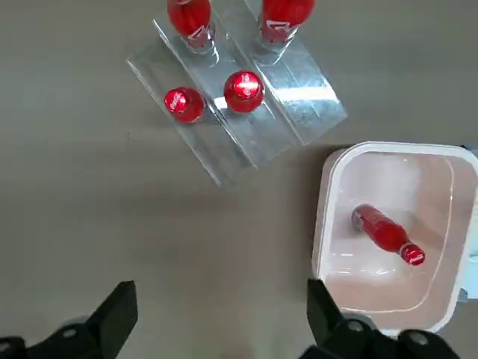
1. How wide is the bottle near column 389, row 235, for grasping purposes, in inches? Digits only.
2.0
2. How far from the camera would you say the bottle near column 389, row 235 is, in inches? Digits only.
18.8
